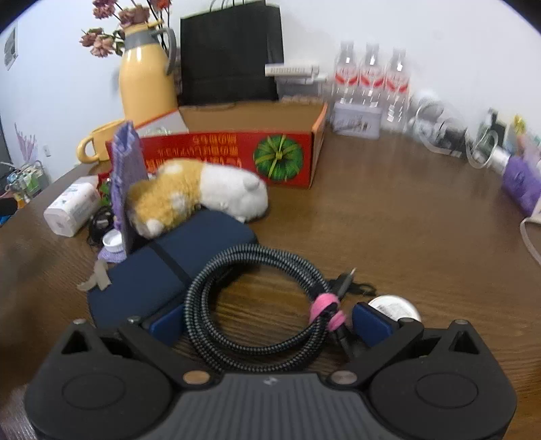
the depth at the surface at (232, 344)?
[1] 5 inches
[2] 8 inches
1
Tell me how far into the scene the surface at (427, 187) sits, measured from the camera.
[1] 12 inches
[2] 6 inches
1
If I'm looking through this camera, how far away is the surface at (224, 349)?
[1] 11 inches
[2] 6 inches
2
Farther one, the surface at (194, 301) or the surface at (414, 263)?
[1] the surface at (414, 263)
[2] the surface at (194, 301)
1
